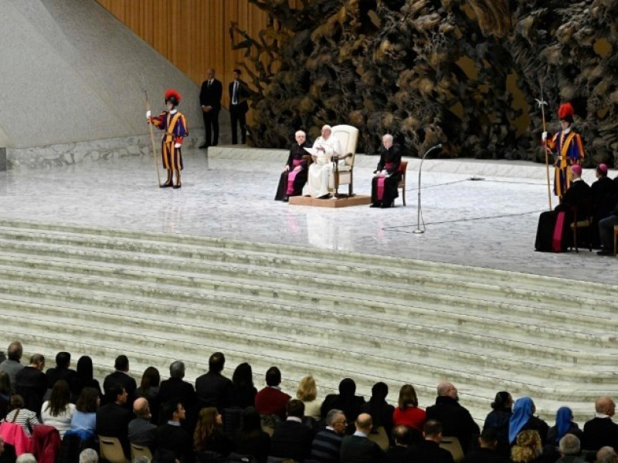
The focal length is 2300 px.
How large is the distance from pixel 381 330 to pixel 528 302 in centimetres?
131

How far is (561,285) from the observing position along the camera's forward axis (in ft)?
66.5

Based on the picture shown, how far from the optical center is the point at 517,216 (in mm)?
27064

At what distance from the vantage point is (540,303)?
790 inches

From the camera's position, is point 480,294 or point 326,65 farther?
point 326,65

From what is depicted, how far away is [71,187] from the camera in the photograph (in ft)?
105

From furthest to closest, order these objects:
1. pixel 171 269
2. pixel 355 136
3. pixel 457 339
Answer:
pixel 355 136, pixel 171 269, pixel 457 339

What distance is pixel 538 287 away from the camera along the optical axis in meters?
20.5

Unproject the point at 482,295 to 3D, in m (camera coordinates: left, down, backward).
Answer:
(-1.55, 0.57, -20.55)

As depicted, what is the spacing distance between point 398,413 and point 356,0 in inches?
824

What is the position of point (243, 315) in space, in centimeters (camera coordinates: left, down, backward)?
(60, 77, -2110)

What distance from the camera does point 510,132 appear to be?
3422 cm

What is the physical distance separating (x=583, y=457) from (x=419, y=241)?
10511mm

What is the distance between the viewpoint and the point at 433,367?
61.6 feet

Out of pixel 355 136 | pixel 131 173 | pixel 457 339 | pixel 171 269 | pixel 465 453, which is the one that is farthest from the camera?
pixel 131 173

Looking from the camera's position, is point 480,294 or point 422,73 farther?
point 422,73

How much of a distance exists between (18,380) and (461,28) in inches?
724

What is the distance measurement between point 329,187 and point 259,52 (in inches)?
389

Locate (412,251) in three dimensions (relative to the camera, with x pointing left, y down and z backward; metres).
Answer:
(-1.02, 0.19, -22.73)

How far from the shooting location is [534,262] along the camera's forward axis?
71.7ft

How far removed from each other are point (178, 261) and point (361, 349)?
12.9 ft

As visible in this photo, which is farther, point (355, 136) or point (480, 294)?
point (355, 136)

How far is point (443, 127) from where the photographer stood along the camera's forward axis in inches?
1358
